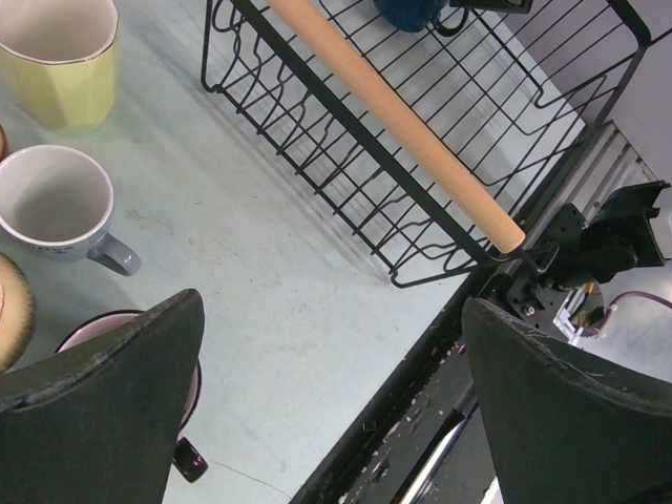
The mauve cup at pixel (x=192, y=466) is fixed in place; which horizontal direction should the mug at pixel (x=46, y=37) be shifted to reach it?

right

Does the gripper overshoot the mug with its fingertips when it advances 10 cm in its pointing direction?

nope

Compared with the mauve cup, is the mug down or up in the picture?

up

